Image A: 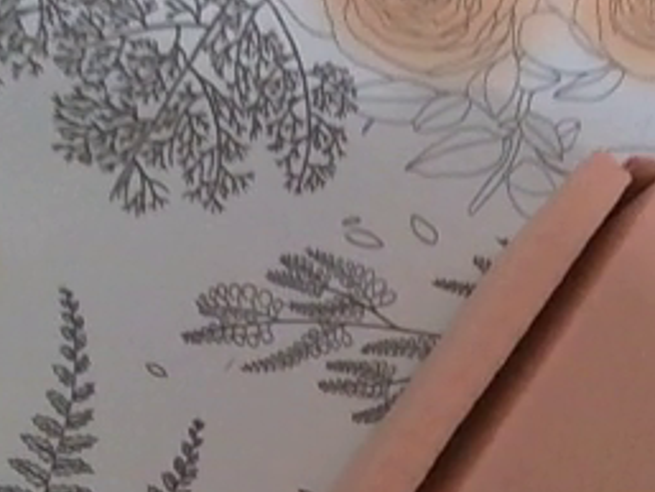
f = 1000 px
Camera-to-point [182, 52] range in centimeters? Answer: 16.5 cm
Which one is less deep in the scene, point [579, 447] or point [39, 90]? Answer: point [579, 447]
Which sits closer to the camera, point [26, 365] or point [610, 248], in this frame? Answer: point [610, 248]
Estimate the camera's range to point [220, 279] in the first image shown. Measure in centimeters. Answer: 15.6 cm
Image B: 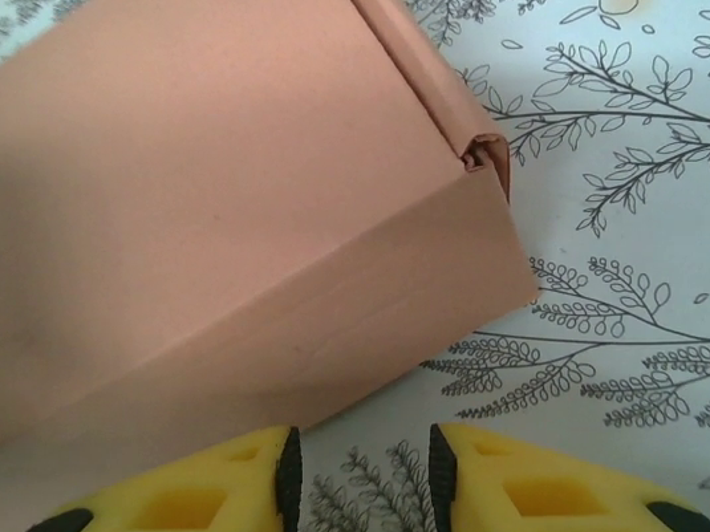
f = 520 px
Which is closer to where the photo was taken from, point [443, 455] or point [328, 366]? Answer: point [443, 455]
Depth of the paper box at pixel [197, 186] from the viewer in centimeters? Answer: 9.8 cm
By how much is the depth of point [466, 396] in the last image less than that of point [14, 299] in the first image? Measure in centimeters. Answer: 3.8 cm
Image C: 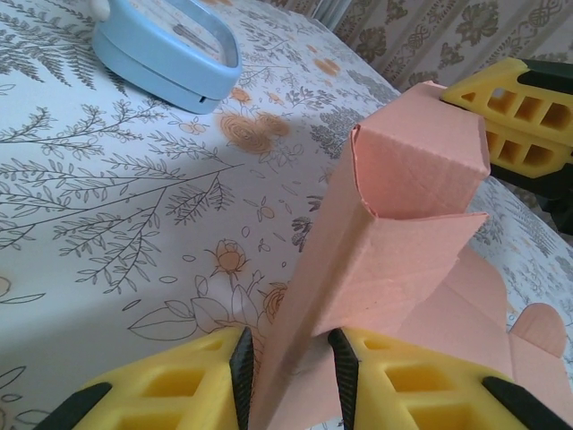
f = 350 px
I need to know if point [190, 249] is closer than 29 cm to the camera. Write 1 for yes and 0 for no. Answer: 1
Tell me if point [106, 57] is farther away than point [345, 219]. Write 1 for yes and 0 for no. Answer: 1
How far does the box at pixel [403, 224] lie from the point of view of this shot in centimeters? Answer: 7.6 cm
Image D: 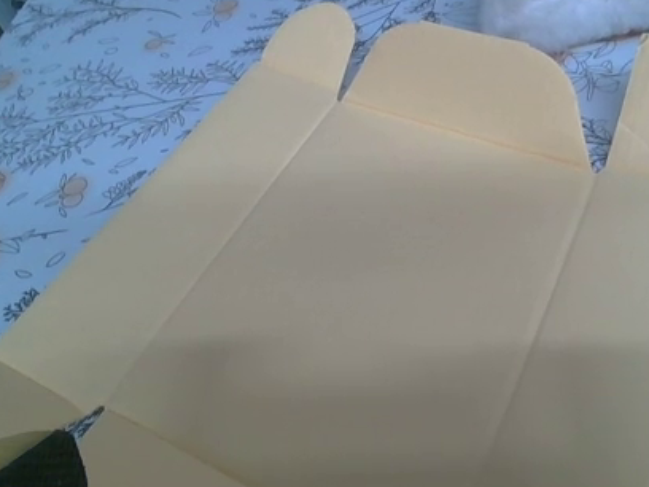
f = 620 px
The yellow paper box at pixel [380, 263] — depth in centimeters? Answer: 19.5 cm
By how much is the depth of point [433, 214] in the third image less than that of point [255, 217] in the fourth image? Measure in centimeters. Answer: 11.4 cm
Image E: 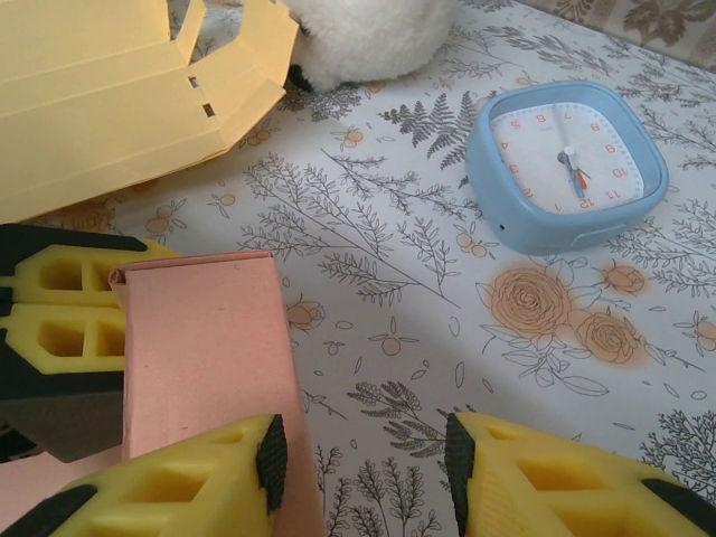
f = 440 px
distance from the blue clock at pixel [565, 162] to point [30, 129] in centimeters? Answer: 33.6 cm
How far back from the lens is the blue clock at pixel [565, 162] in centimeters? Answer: 23.6 cm
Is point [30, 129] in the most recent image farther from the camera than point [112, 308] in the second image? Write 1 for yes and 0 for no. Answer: 1
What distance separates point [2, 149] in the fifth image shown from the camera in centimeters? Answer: 27.4 cm
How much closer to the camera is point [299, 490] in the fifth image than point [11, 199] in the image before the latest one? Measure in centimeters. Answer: 16.8 cm
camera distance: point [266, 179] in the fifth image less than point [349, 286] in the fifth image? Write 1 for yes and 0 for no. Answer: 0
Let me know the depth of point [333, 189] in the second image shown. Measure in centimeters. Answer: 8.8 cm
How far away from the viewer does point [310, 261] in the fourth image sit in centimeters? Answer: 20.0 cm
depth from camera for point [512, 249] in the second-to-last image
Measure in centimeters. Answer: 19.1 cm
